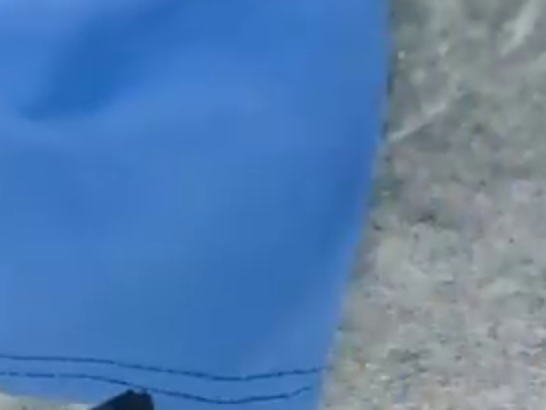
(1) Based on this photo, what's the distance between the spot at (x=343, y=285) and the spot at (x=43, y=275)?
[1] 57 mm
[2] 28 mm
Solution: 1
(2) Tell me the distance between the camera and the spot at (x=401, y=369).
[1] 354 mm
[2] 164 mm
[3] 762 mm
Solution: 2
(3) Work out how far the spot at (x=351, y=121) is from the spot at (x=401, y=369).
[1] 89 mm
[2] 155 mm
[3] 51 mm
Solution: 3
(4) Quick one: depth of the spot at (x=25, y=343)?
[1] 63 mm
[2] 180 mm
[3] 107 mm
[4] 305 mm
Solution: 2
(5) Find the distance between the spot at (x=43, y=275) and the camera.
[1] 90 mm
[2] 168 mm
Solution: 2
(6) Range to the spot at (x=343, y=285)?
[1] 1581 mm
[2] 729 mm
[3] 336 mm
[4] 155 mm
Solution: 4
